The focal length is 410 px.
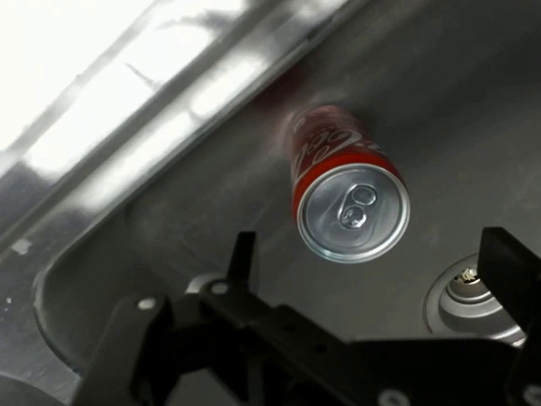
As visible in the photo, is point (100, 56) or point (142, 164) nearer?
point (100, 56)

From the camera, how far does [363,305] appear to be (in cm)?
35.6

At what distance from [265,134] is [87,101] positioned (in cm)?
15.1

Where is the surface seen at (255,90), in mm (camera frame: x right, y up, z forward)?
(-5, 42, 154)

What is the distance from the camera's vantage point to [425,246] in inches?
12.91

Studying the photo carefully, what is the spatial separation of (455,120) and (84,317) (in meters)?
0.26

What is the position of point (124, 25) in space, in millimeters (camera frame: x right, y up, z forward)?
(-48, 59, 138)

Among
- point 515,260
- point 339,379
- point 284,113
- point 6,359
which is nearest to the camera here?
point 339,379

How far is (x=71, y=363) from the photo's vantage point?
21.4cm

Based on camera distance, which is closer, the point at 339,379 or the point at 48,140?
the point at 339,379

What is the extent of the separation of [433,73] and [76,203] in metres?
0.23

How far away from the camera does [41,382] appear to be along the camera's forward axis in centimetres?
21.7

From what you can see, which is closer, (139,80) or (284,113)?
(139,80)

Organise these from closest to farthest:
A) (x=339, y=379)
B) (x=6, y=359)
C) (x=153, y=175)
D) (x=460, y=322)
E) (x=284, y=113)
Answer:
(x=339, y=379), (x=153, y=175), (x=6, y=359), (x=284, y=113), (x=460, y=322)

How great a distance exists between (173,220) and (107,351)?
225mm

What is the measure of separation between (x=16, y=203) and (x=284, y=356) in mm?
134

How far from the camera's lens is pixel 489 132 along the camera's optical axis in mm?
282

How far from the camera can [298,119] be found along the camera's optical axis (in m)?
0.28

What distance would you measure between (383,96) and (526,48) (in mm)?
95

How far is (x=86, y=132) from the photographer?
0.15 meters

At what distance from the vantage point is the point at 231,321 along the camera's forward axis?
0.331 feet

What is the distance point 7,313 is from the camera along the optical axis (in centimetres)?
19.8

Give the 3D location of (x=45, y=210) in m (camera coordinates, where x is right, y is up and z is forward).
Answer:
(-0.090, -0.003, 0.171)
